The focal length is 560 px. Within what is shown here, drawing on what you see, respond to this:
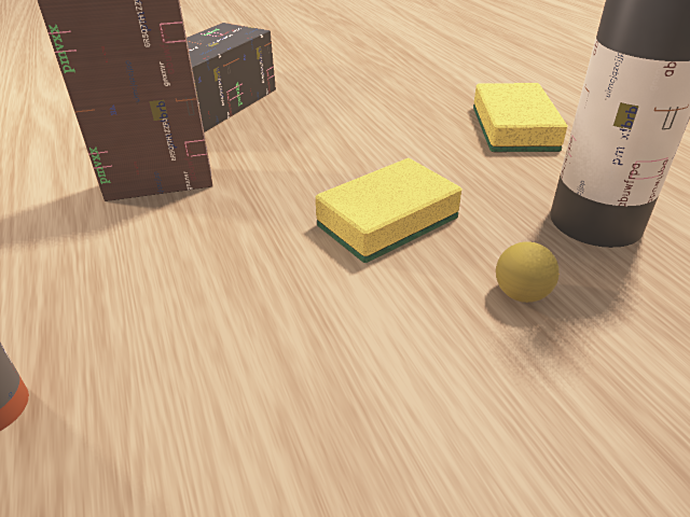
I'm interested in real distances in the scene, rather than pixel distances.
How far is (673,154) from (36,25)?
994 mm

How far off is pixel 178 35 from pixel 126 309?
8.63 inches

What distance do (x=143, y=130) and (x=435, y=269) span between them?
0.28 m

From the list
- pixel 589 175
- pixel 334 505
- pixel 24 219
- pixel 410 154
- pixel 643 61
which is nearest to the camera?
pixel 334 505

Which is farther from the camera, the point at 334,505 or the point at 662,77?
the point at 662,77

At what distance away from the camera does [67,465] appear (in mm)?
304

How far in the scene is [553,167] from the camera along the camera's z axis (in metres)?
0.55

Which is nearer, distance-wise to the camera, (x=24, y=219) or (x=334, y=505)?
(x=334, y=505)

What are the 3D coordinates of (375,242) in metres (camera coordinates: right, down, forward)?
(0.024, -0.012, 0.430)

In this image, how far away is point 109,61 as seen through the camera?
0.44 m

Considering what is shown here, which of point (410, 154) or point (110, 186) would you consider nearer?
point (110, 186)

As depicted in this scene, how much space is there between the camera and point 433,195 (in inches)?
17.96

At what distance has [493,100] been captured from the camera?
0.61m

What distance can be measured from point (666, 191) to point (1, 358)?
0.54 metres

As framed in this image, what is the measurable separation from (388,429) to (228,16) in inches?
34.25

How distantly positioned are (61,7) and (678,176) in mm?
554

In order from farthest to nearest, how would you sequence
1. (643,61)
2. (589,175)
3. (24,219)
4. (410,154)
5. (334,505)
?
(410,154), (24,219), (589,175), (643,61), (334,505)

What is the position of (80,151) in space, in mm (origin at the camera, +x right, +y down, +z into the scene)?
(-281, -114, 590)

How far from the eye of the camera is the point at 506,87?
634mm

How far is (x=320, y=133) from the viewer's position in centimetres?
61.7

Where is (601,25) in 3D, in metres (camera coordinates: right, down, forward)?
(0.177, -0.161, 0.384)

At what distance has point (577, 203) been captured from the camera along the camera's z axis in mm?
442

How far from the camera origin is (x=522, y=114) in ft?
1.89
